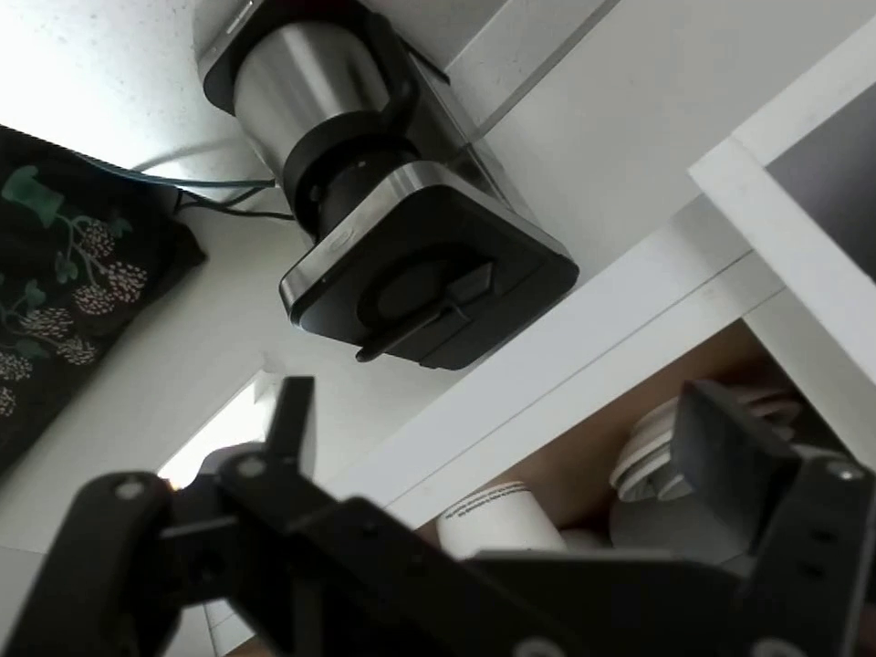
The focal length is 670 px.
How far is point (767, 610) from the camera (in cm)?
7.4
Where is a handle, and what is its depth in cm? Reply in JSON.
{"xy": [393, 60], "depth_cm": 59.1}
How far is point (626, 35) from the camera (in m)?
0.686
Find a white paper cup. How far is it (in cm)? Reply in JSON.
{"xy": [495, 521], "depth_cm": 30.9}
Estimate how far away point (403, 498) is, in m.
0.340
